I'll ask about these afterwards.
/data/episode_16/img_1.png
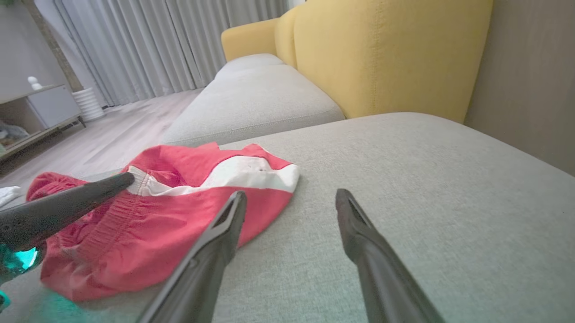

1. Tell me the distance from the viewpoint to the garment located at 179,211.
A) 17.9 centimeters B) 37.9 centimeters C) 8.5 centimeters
A)
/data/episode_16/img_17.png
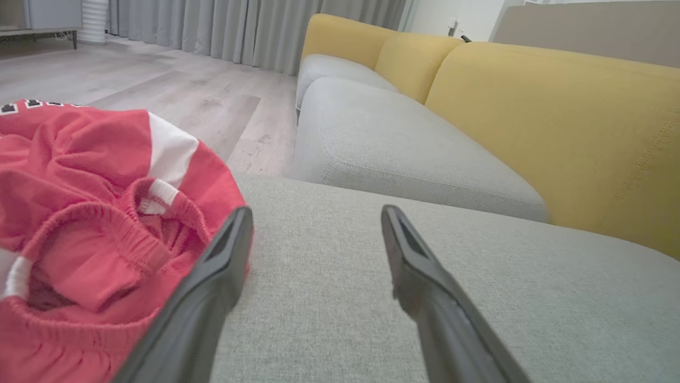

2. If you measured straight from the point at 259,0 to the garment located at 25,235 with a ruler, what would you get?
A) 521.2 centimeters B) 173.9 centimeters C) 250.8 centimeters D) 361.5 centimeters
D)
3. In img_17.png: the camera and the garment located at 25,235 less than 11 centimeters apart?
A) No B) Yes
A)
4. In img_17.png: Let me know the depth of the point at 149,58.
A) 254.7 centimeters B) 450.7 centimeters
A)
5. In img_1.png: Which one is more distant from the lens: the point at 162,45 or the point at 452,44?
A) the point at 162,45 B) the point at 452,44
A)
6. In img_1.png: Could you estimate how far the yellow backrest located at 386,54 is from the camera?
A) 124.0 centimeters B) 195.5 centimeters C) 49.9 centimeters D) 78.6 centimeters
C)
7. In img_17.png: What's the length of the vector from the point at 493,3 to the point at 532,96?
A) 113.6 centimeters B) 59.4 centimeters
A)
